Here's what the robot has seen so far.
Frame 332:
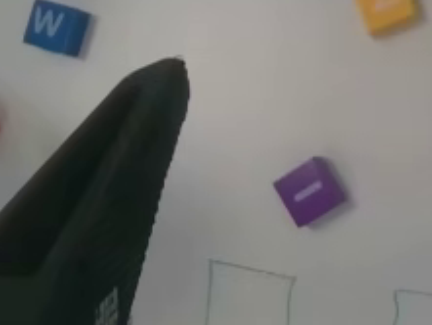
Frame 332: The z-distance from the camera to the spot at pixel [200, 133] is 39.6cm.
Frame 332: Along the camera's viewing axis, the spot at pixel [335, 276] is 36.3cm out.
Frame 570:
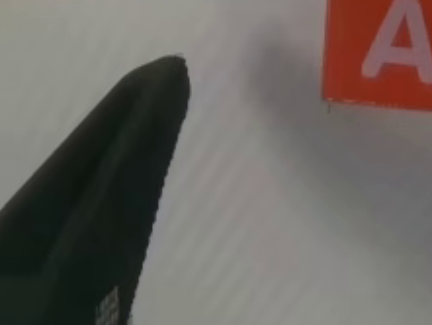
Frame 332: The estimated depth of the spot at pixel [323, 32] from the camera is 36.7cm.
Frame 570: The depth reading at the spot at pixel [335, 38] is 12.6cm.
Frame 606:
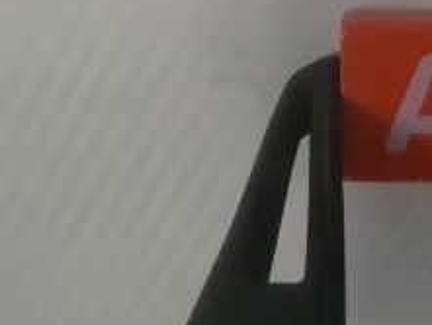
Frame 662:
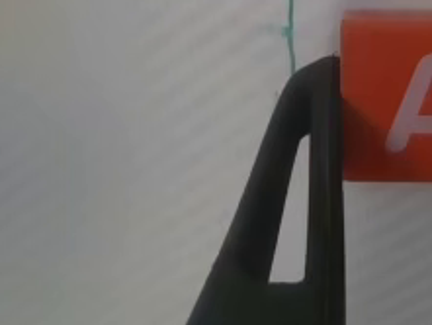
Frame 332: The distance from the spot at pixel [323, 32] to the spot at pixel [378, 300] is 15.8cm.
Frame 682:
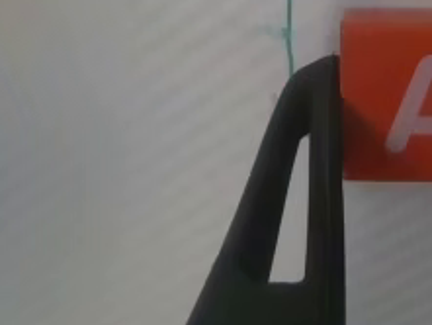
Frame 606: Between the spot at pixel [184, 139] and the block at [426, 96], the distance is 5.2cm.
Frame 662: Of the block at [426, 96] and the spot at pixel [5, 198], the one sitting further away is the spot at pixel [5, 198].
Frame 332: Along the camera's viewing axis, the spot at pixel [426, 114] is 34.4cm out.
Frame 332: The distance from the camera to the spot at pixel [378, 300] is 35.4cm.
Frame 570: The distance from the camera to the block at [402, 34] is 12.1cm.
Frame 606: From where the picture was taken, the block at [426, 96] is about 10.6cm away.
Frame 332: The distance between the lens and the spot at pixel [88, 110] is 42.5cm.
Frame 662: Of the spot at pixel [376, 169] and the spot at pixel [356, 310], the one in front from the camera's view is the spot at pixel [376, 169].
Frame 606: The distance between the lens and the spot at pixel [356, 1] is 11.7cm.
